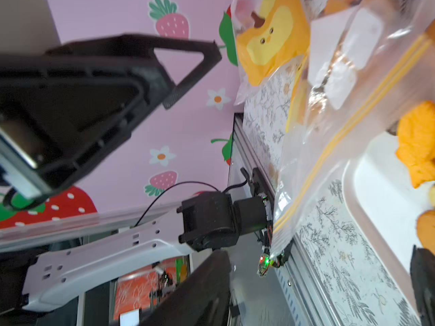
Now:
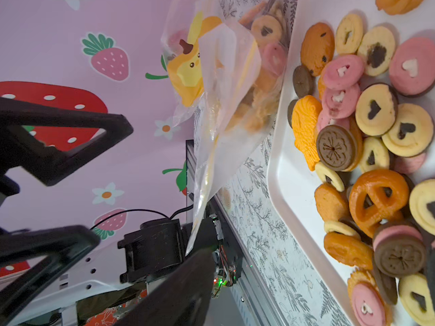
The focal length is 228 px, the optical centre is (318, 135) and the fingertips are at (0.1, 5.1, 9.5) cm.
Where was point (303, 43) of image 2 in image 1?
[426, 33]
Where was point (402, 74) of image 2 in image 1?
out of view
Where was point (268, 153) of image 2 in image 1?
[349, 153]
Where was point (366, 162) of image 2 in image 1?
out of view
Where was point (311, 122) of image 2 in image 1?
[429, 135]
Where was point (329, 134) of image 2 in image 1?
out of view
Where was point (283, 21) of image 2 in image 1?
[394, 1]
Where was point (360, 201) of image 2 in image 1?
out of view
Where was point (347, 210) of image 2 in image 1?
out of view
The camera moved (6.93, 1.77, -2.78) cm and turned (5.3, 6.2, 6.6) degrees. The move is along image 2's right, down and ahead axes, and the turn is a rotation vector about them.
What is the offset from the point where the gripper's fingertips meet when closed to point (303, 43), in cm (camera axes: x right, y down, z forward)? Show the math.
In image 1: (426, 33)
Lens distortion: small
With the camera's turn undone = (426, 33) rotated by (-5.3, -6.2, -6.6) degrees = (384, 51)
Parallax in x = 384 - 303 = 81 px
Pixels from centre = 384 - 318 = 66 px
Depth = (focal length * move right - pixels from centre * move ahead) / parallax = (228 * 6.93 - 66 * (-2.78)) / 81 = (1580.04 - (-183.48)) / 81 = 1763.52 / 81 = 21.8 cm
Right of the camera ≈ -1.5 cm
Down from the camera ≈ -8.2 cm
From the fingertips = (right, down, depth) - fingertips = (-1.5, -8.2, 21.8) - (0.1, 5.1, 9.5) = (-1.6, -13.3, 12.3) cm
Between the fingers? no
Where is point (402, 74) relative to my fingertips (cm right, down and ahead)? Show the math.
In image 1: out of view, so can't triangulate
Depth ≈ 13.9 cm
Right of the camera ≈ 5.1 cm
Down from the camera ≈ -3.5 cm
From the fingertips = (right, down, depth) - fingertips = (5.1, -3.5, 13.9) - (0.1, 5.1, 9.5) = (5.0, -8.6, 4.4) cm
Between the fingers? no
